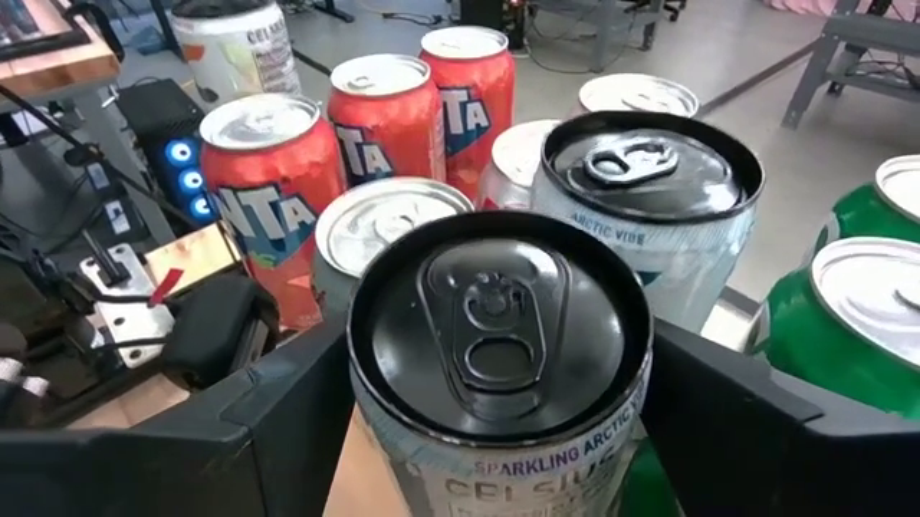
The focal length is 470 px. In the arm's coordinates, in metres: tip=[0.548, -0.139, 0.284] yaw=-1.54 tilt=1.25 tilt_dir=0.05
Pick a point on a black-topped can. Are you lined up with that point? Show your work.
Black-topped can: at (499, 315)
Where the gripper would land if lowered vertically: (501, 332)
Error right in the image ~ -0.001 m
Error up in the image ~ -0.016 m (measured in the arm's xy plane; from this camera angle, the point appears above the landing spot)
Image right, in the arm's axes = (cos(yaw), sin(yaw)) = (cos(-1.54), sin(-1.54)) = (0.031, -1.000)
Image up, in the arm's axes = (-sin(yaw), cos(yaw)) = (1.000, 0.031)
Move = error right * image right + error up * image up = -0.001 * (0.031, -1.000) + (-0.016) * (1.000, 0.031) = (-0.016, 0.001) m
Goal = tip + move = (0.548, -0.139) + (-0.016, 0.001) = (0.532, -0.138) m
Distance to move = sqrt((-0.016)**2 + 0.001**2) = 0.016 m
Lined up (within 0.02 m)? 0.016 < 0.02, so yes
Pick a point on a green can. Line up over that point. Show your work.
Green can: at (835, 332)
Where the gripper would land if lowered vertically: (501, 332)
Error right in the image ~ 0.089 m
Error up in the image ~ 0.009 m
Image right, in the arm's axes = (cos(yaw), sin(yaw)) = (cos(-1.54), sin(-1.54)) = (0.031, -1.000)
Image up, in the arm's axes = (-sin(yaw), cos(yaw)) = (1.000, 0.031)
Move = error right * image right + error up * image up = 0.089 * (0.031, -1.000) + 0.009 * (1.000, 0.031) = (0.012, -0.089) m
Goal = tip + move = (0.548, -0.139) + (0.012, -0.089) = (0.560, -0.228) m
Distance to move = sqrt(0.012**2 + (-0.089)**2) = 0.090 m
Already lined up (within 0.02 m)? 0.090 >= 0.02, so no
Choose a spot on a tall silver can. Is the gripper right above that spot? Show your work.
Tall silver can: at (391, 206)
Where the gripper would land if lowered vertically: (501, 332)
Error right in the image ~ -0.034 m
Error up in the image ~ 0.065 m
Image right, in the arm's axes = (cos(yaw), sin(yaw)) = (cos(-1.54), sin(-1.54)) = (0.031, -1.000)
Image up, in the arm's axes = (-sin(yaw), cos(yaw)) = (1.000, 0.031)
Move = error right * image right + error up * image up = -0.034 * (0.031, -1.000) + 0.065 * (1.000, 0.031) = (0.064, 0.036) m
Goal = tip + move = (0.548, -0.139) + (0.064, 0.036) = (0.612, -0.103) m
Distance to move = sqrt(0.064**2 + 0.036**2) = 0.073 m
Lined up (within 0.02 m)? 0.073 >= 0.02, so no
